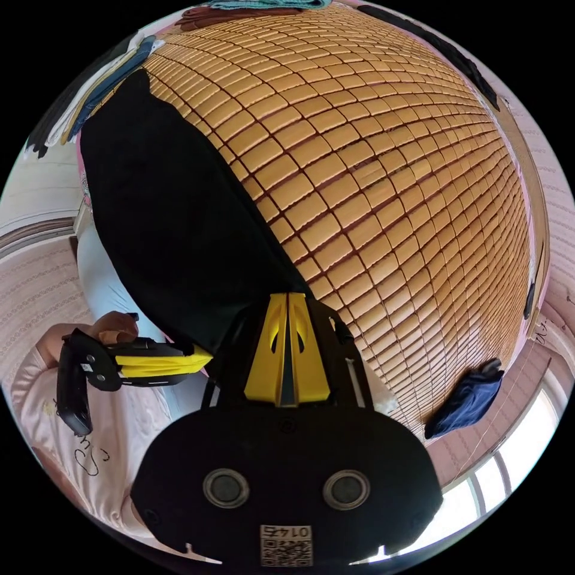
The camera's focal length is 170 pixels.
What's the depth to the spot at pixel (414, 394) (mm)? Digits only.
242
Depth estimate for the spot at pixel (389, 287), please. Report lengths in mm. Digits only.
176
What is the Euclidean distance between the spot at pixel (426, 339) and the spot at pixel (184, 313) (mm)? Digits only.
334
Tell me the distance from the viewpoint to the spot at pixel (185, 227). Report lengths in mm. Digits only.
136
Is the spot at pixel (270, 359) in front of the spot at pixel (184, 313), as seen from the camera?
yes
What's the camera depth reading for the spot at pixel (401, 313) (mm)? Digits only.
187
